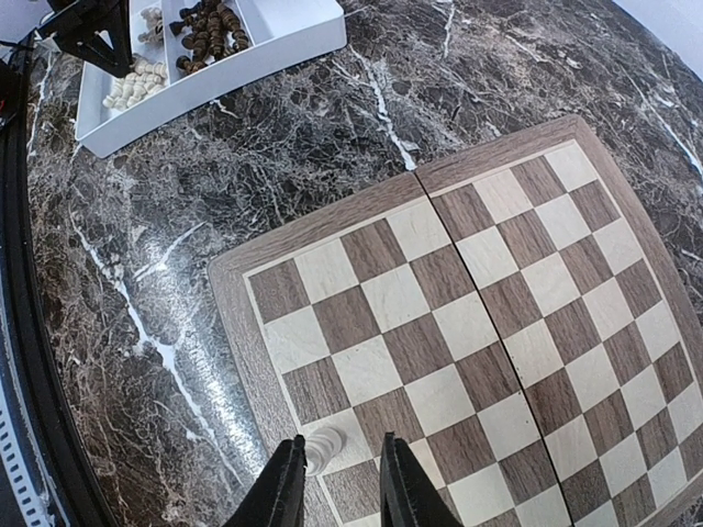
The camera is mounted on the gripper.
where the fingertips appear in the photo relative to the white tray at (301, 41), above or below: Below.
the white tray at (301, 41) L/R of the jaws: Left.
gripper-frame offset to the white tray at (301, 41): 3.5 cm to the left; 13.7 cm up; 27.0 cm forward.
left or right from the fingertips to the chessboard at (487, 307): Right.
